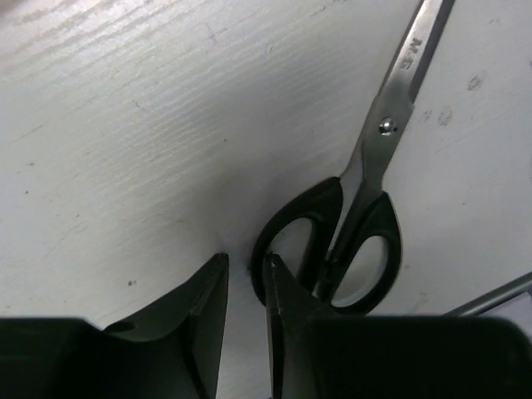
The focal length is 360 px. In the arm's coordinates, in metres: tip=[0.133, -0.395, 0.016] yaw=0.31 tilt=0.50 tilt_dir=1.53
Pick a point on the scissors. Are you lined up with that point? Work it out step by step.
Scissors: at (371, 217)
Where the gripper would land: (245, 259)
Error right in the image: about 0.052 m
Error up in the image: about 0.017 m
Image right, in the arm's axes = (cos(yaw), sin(yaw)) = (cos(0.31), sin(0.31)) = (0.952, 0.305)
Image up, in the arm's axes = (-sin(yaw), cos(yaw)) = (-0.305, 0.952)
Move = error right * image right + error up * image up = 0.052 * (0.952, 0.305) + 0.017 * (-0.305, 0.952) = (0.044, 0.032) m
Target = tip + move = (0.133, -0.395) + (0.044, 0.032) = (0.177, -0.363) m
Distance to move = sqrt(0.044^2 + 0.032^2) = 0.054 m
Lined up (within 0.02 m)? 0.054 >= 0.02, so no
